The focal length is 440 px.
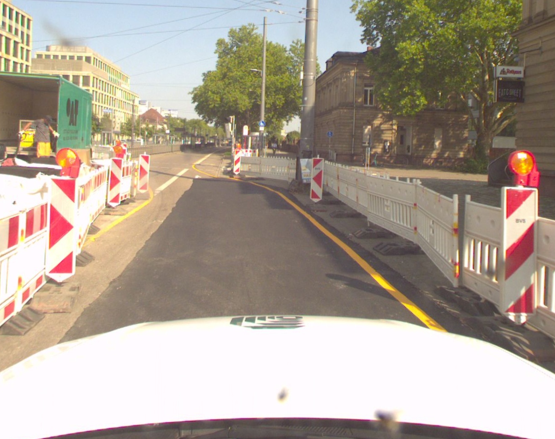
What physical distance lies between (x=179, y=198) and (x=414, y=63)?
2538 cm

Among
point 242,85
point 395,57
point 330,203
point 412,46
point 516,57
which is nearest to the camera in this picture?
point 330,203

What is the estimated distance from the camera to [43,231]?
4789 millimetres

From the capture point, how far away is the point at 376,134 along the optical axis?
43.3 meters

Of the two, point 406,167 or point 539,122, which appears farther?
point 406,167

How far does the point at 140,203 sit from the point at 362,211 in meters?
5.87

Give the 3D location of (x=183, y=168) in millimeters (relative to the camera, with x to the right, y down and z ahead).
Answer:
(-5314, -2832, 24737)

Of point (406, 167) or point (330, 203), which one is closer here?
point (330, 203)

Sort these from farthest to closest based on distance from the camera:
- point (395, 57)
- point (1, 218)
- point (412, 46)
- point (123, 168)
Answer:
point (395, 57) → point (412, 46) → point (123, 168) → point (1, 218)

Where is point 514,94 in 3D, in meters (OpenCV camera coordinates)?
(8.53, -4.43, 15.78)

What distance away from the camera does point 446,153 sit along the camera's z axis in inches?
1742

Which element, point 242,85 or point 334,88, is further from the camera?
point 242,85

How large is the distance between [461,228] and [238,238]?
3.79 m

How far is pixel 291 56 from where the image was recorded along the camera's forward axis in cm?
5969

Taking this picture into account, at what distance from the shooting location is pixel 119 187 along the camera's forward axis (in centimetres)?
1029

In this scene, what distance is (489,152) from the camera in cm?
4486

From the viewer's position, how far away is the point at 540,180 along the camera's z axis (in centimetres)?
1538

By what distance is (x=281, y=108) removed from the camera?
6229cm

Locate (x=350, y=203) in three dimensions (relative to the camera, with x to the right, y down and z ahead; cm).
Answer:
(178, -43, 1109)

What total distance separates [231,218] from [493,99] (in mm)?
11714

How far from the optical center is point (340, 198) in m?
12.3

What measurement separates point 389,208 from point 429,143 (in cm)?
3889

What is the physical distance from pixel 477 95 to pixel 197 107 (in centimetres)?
4149
